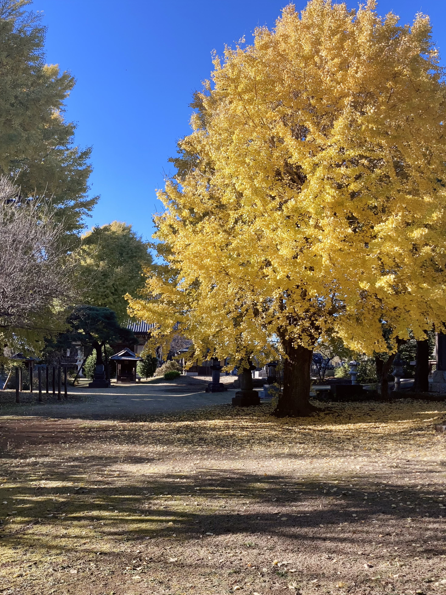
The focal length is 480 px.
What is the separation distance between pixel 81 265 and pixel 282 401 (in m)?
16.7

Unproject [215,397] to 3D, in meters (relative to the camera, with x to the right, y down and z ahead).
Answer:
(-0.37, 4.89, 23.69)

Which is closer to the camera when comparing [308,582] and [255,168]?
[308,582]

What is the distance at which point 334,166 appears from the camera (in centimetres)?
1025

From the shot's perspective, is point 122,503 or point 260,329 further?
point 260,329

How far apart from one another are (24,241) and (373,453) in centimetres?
1012

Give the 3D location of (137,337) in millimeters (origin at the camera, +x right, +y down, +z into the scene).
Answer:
(-7509, 3459, 42355)

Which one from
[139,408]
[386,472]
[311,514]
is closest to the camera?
[311,514]

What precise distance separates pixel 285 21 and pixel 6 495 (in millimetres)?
12449

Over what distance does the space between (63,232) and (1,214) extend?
6327 millimetres

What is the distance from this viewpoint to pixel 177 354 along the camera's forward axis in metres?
13.9

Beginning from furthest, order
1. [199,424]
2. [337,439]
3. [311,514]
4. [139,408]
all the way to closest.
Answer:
[139,408] → [199,424] → [337,439] → [311,514]

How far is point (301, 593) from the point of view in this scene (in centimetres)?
344

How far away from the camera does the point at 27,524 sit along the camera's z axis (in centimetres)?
501

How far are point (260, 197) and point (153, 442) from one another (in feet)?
18.8

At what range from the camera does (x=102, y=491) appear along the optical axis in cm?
622

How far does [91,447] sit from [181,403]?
10569mm

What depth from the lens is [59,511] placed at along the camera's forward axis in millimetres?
5426

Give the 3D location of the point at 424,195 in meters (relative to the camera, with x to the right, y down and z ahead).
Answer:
(4.03, -2.04, 9.71)

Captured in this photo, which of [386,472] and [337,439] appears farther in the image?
[337,439]

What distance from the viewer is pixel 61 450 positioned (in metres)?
9.44

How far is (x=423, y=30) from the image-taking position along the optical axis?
36.3 feet

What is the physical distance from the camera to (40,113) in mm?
20580
